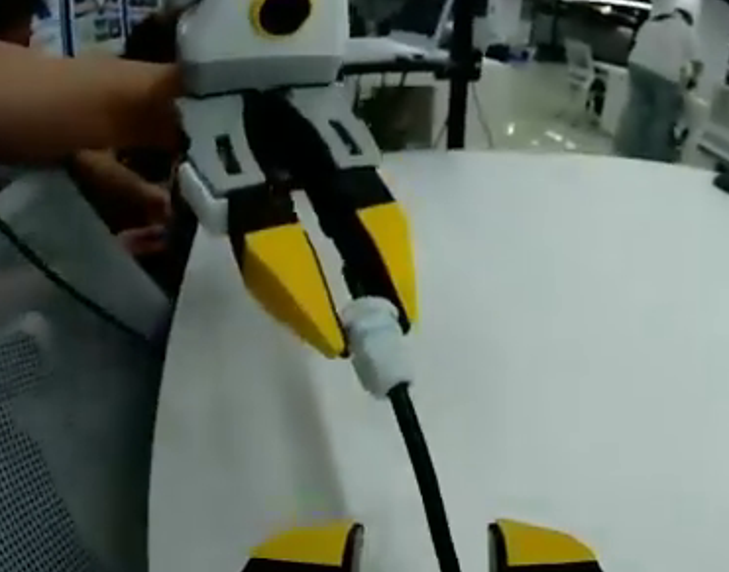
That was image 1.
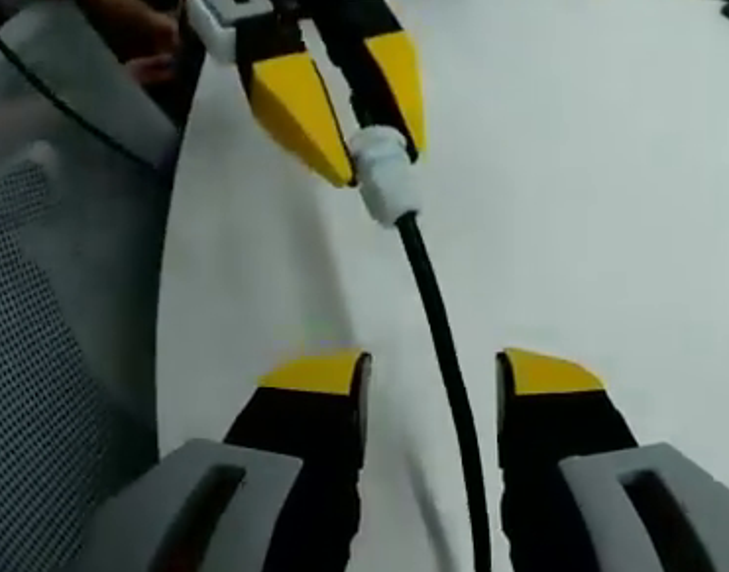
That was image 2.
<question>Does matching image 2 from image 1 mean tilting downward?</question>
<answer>yes</answer>
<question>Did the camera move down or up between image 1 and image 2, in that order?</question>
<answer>down</answer>
